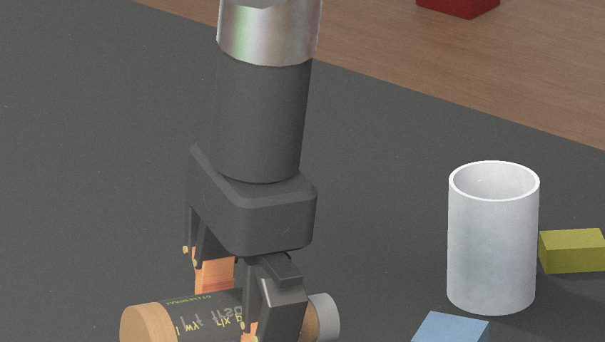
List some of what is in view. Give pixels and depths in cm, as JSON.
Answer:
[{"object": "block", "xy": [571, 251], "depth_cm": 143.0}]

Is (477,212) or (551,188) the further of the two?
(551,188)

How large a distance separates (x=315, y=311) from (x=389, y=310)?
0.293 metres

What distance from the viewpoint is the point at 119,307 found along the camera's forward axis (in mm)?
1405

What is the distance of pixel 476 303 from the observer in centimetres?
138.3

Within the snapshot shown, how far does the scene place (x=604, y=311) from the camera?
1.388 metres

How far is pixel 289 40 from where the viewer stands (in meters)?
0.980

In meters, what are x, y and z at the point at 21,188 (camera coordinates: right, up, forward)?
(-0.232, -0.014, 1.580)

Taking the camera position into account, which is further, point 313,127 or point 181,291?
point 313,127

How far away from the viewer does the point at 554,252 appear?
142.9 centimetres

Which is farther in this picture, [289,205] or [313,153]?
[313,153]

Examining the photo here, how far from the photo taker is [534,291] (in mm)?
1400

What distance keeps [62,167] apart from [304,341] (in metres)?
0.565

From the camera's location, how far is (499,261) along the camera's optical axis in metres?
1.364

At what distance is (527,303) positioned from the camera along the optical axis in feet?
4.572

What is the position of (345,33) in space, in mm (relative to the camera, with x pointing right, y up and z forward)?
(90, 285, 3973)

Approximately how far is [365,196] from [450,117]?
0.169 metres

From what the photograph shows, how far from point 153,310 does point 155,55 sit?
0.789 metres
